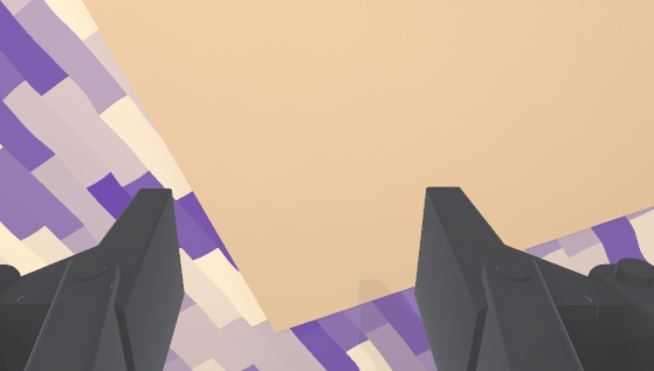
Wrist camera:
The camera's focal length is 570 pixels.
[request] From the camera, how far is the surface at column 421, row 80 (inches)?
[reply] approx. 5.9 in
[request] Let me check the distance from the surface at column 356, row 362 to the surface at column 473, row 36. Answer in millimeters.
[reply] approx. 111 mm
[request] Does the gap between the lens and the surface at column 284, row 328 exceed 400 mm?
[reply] no
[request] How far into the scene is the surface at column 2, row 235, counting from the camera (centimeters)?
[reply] approx. 16.3 cm
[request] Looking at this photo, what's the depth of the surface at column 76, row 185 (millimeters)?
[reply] approx. 157 mm
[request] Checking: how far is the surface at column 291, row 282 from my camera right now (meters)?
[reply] approx. 0.176 m
